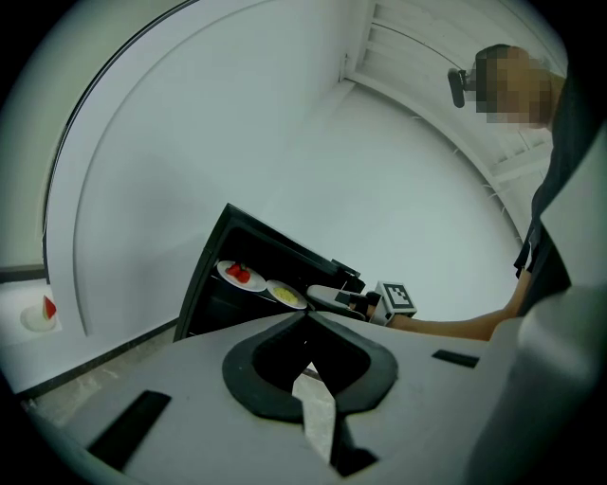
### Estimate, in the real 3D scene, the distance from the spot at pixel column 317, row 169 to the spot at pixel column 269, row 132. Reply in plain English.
A straight line from the spot at pixel column 317, row 169 to the spot at pixel column 269, row 132 would be 43.3 cm long.

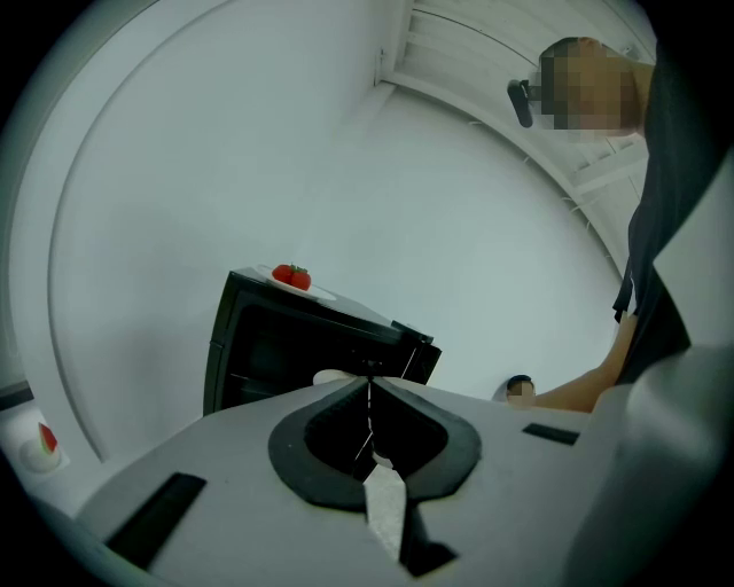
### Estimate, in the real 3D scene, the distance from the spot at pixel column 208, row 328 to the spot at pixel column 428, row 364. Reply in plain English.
A straight line from the spot at pixel column 208, row 328 to the spot at pixel column 428, row 364 would be 82.5 cm long.

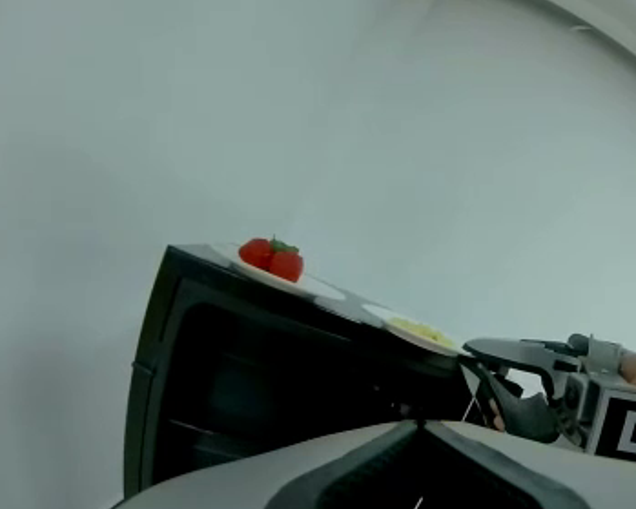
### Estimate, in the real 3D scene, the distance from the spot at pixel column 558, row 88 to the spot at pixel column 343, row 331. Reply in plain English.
A straight line from the spot at pixel column 558, row 88 to the spot at pixel column 343, row 331 would be 137.9 cm long.

